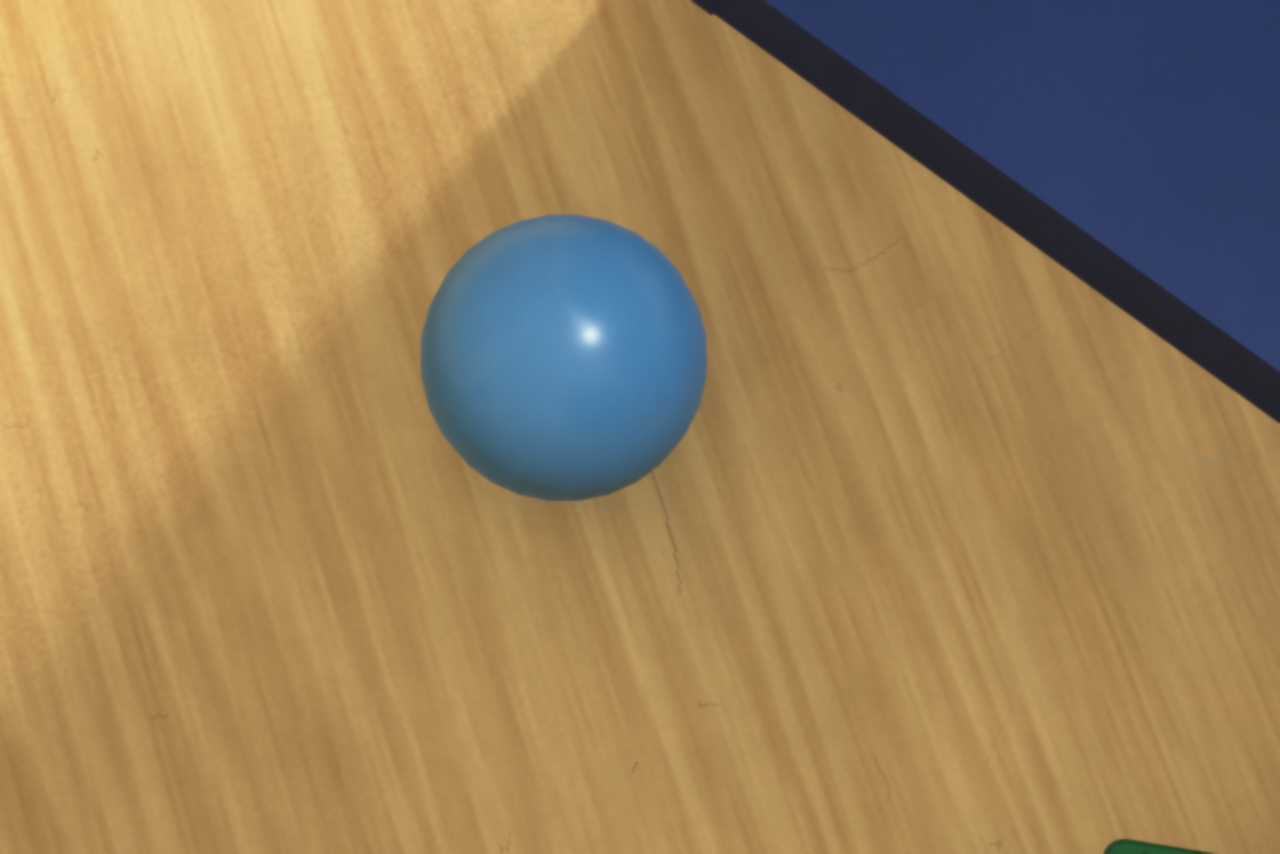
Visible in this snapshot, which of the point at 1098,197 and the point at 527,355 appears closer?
the point at 527,355

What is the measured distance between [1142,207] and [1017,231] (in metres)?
0.023

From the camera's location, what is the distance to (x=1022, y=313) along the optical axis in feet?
2.046

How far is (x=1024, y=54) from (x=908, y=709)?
106mm

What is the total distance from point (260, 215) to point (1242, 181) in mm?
153

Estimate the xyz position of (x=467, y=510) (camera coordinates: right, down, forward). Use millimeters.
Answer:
(-26, 13, 610)

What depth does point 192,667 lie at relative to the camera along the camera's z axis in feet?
1.966

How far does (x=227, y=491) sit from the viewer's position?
61.1 cm

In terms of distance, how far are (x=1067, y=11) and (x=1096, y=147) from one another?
24mm

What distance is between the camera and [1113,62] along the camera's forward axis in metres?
0.624

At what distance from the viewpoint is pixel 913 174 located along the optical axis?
63.3 cm

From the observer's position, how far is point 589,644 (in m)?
0.601

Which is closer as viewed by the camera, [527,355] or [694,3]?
[527,355]

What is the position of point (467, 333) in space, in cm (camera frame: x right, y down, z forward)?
(-2.5, -1.4, 58.0)

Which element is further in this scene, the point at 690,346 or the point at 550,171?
the point at 550,171

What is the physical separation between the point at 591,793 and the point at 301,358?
0.275 ft

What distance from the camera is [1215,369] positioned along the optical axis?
24.30 inches

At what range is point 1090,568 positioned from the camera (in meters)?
0.606

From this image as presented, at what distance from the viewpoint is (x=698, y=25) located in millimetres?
644

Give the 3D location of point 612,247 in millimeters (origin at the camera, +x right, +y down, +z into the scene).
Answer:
(-4, -26, 584)

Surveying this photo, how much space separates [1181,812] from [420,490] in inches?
4.90
